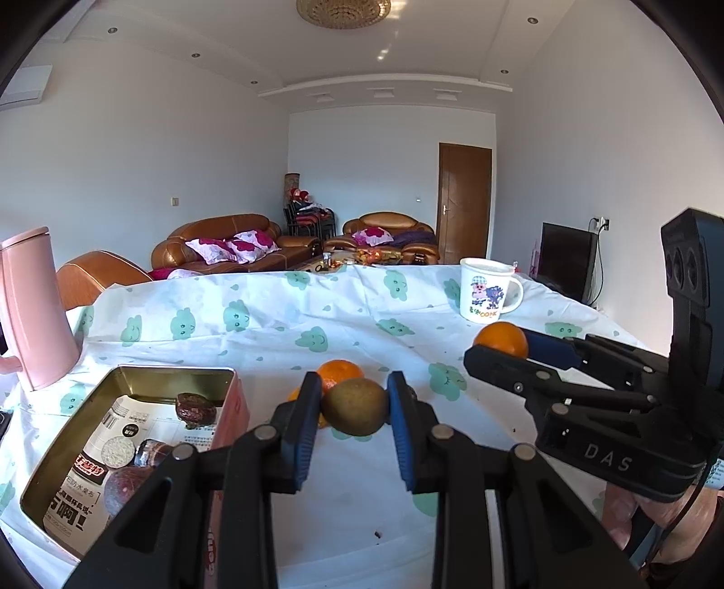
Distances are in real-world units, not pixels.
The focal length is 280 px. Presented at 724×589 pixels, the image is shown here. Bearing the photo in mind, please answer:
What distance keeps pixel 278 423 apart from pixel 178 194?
10.511ft

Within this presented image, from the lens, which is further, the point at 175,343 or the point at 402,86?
the point at 402,86

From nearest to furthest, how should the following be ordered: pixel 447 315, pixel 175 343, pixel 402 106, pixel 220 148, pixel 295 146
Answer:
pixel 175 343
pixel 447 315
pixel 220 148
pixel 402 106
pixel 295 146

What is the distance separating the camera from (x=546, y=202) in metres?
2.239

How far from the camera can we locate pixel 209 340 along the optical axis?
362mm

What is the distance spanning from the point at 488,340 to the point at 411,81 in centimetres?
415.3

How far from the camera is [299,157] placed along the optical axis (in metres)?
4.316

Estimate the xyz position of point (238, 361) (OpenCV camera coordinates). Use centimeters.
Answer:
(-14.2, 6.3, 31.5)

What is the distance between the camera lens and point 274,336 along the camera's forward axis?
38.4 centimetres

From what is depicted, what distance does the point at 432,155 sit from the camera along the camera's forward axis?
12.586 feet

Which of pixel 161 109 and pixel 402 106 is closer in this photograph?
pixel 161 109

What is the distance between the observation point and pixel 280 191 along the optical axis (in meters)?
4.319

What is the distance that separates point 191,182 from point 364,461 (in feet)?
10.937

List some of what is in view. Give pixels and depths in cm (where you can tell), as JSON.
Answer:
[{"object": "orange", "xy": [340, 372]}, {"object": "table", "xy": [271, 326], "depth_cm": 41.0}, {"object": "kiwi", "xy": [355, 406], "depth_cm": 10.5}]

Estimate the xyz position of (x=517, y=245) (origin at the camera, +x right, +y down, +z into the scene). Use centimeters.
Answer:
(214.4, -84.9, 311.4)

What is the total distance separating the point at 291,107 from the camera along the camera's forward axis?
3.759 meters

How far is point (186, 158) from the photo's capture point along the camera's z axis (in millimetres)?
2311

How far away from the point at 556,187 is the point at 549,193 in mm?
177
